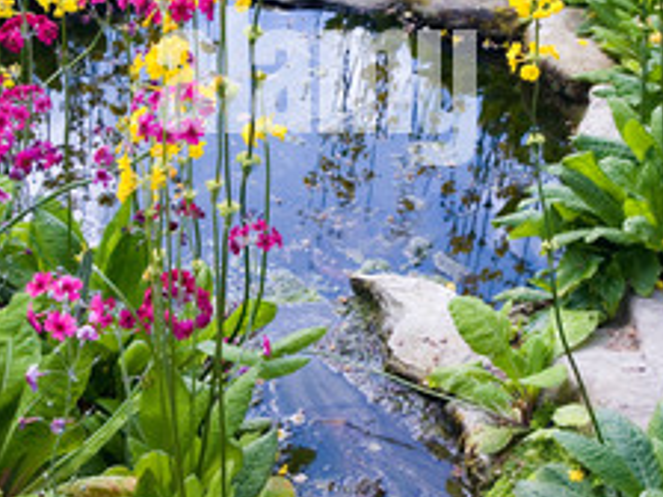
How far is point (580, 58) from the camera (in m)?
5.15
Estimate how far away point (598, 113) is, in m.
4.32
